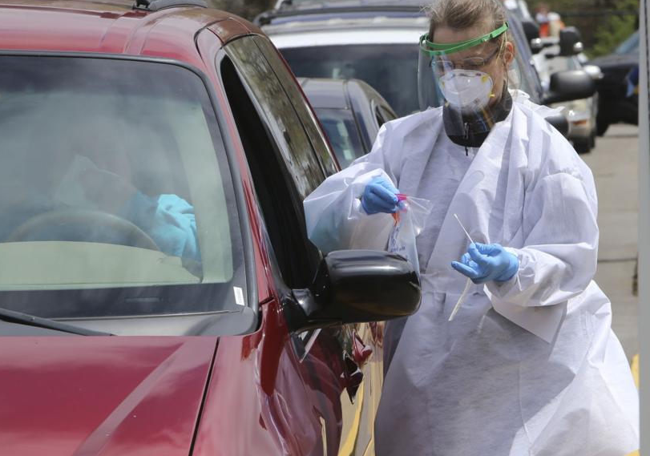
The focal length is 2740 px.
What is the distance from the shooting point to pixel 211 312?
559cm

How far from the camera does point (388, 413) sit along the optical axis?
23.0 feet

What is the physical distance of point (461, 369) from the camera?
6706mm

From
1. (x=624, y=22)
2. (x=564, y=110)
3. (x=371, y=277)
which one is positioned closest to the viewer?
(x=371, y=277)

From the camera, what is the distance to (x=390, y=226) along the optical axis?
6.80m

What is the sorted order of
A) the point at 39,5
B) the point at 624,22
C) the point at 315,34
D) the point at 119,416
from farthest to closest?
the point at 624,22, the point at 315,34, the point at 39,5, the point at 119,416

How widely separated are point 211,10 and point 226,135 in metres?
1.78

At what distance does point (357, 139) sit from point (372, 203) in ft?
22.4

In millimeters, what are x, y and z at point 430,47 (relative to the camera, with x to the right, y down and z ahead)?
(268, -456, 6926)

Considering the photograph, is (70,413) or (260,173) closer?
(70,413)

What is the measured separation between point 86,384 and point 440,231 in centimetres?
205

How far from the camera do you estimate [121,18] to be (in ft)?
22.6

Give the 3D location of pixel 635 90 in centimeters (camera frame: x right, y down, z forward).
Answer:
(387, -170, 3399)

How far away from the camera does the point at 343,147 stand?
44.7 feet

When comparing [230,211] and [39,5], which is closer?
[230,211]

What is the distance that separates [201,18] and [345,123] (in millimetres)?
6145

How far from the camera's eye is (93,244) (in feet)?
19.7

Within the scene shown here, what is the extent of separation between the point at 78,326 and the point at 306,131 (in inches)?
112

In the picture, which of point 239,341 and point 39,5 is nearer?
point 239,341

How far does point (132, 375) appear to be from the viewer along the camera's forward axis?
16.2 feet

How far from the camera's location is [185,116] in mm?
6295

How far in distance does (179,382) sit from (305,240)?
7.01ft

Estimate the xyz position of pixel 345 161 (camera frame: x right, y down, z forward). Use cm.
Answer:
(10, -33, 1337)
